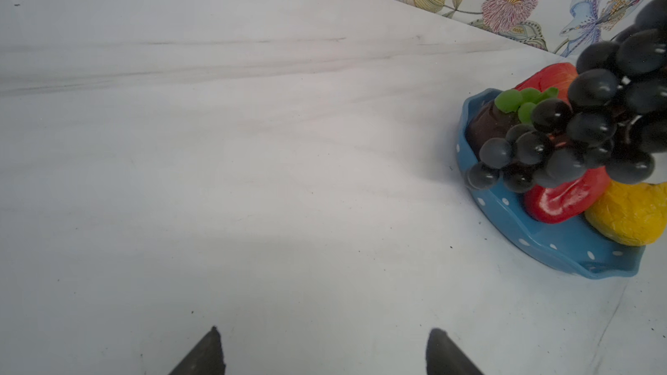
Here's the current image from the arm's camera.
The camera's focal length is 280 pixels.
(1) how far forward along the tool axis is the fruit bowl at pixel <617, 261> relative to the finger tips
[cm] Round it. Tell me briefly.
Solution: About 12 cm, forward only.
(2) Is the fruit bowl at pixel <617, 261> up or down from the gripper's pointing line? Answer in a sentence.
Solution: It's down in the gripper's frame.
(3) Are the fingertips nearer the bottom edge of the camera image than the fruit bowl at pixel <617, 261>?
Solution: Yes.
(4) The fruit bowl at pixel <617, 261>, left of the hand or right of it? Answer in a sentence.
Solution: I'm going with right.
